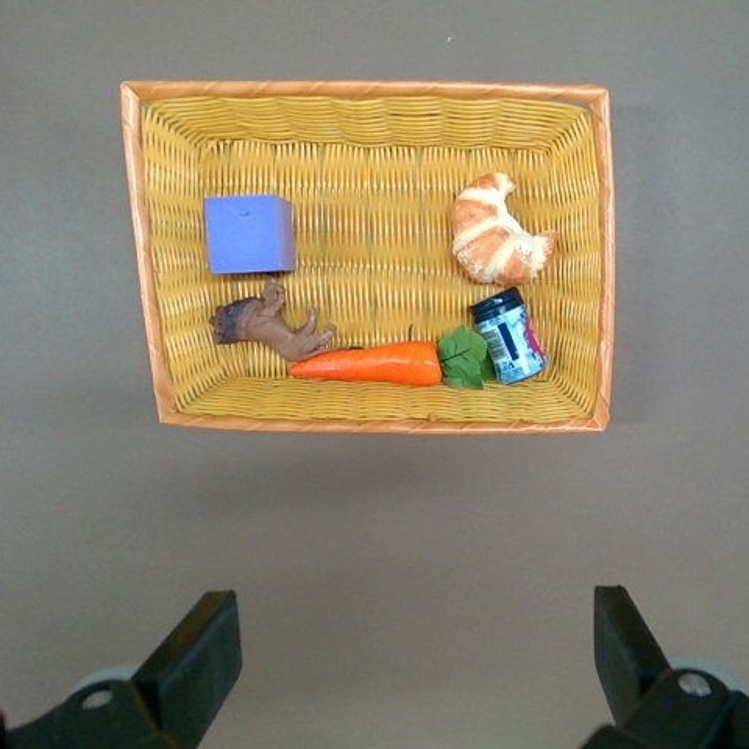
- how far left-right is the purple cube relative to the hand
(Unit: metres)
- 0.159 metres to the left.
- Does pointing the jaws straight at the purple cube require an upward or a downward shift in the gripper camera image?
- Up.
- After going 0.5 metres forward, am I still short of the purple cube? True or false?
- False.
